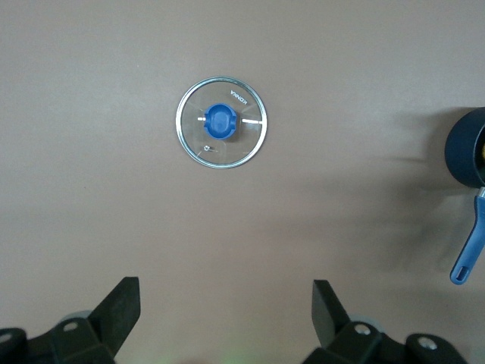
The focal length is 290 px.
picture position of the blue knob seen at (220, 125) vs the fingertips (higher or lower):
Higher
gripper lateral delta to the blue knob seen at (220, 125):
Left 3 centimeters
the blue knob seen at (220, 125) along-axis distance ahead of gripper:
36 centimeters
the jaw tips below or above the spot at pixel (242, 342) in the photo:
Above
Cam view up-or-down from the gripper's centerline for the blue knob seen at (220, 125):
Up
